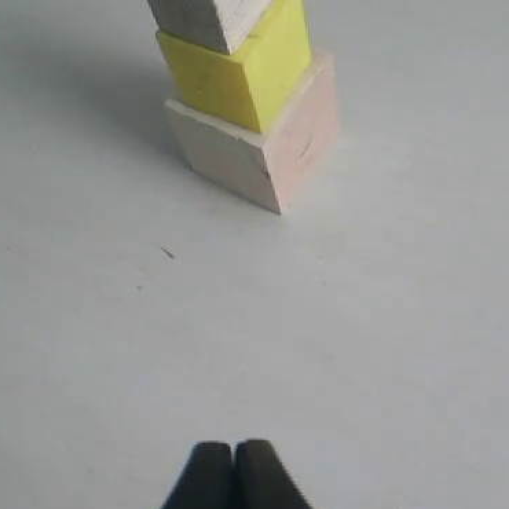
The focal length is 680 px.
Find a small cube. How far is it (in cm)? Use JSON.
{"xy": [264, 168], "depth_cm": 42.8}
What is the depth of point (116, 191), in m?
0.518
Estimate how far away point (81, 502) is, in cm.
42.7
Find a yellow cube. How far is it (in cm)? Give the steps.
Pixel: (244, 88)
Opposite edges: (180, 90), (311, 54)
Apparent size = √((311 - 180)² + (90 - 54)²) = 136 px
Real size ≈ 8.2 cm
Depth = focal length × real size / apparent size = 680 × 8.2 / 136 = 41.0 cm
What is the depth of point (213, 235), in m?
0.482
